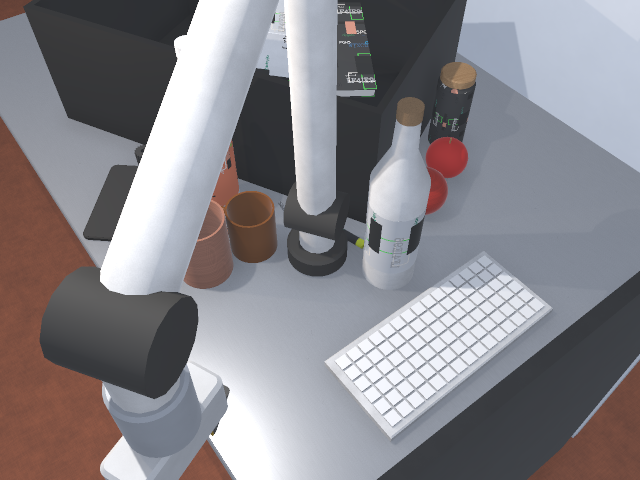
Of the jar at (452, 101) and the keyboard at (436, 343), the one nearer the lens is the keyboard.
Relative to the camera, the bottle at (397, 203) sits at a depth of 742mm.
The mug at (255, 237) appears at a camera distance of 869mm.
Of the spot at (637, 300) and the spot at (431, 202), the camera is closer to the spot at (637, 300).
